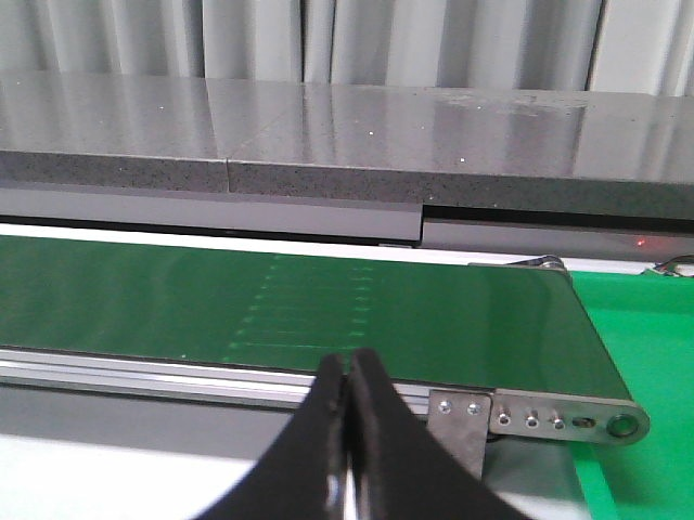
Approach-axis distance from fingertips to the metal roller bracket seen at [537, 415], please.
14.4 centimeters
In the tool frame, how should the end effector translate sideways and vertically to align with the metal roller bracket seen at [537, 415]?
10.1 centimeters to the right, 11.7 centimeters down
